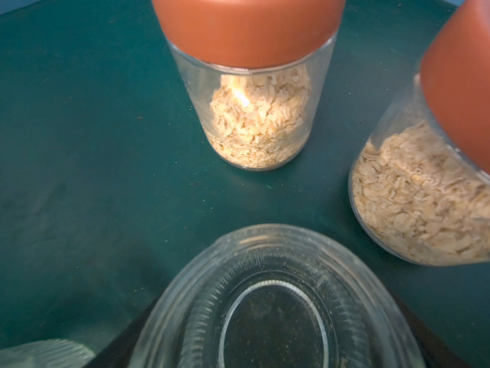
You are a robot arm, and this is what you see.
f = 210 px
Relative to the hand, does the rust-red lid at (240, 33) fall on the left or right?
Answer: left
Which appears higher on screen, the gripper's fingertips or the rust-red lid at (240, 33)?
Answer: The rust-red lid at (240, 33)
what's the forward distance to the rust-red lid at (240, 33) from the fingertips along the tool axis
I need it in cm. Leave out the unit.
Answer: 2.2
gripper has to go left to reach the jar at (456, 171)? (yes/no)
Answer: No
